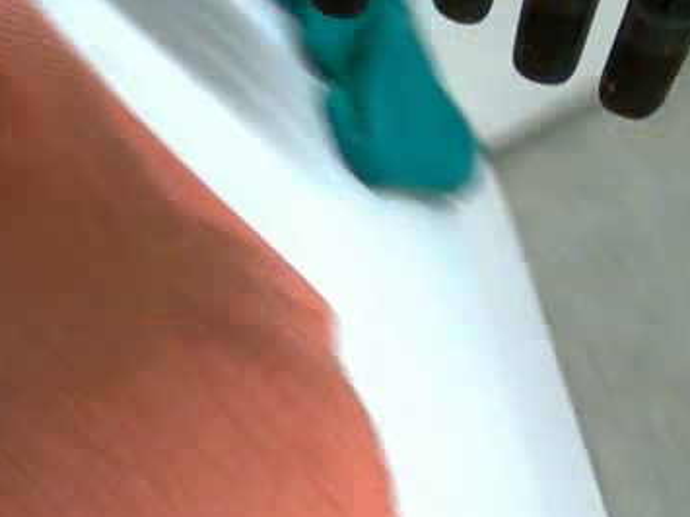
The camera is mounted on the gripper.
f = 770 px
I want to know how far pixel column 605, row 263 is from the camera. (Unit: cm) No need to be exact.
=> 73 cm
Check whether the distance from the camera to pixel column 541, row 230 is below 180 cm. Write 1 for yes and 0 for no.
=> 1
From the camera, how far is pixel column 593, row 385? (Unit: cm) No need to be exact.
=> 68 cm
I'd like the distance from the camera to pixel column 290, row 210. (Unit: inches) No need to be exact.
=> 14 in
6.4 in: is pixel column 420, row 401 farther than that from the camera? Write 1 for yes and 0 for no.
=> 1
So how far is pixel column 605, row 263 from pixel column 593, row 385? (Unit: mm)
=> 124 mm
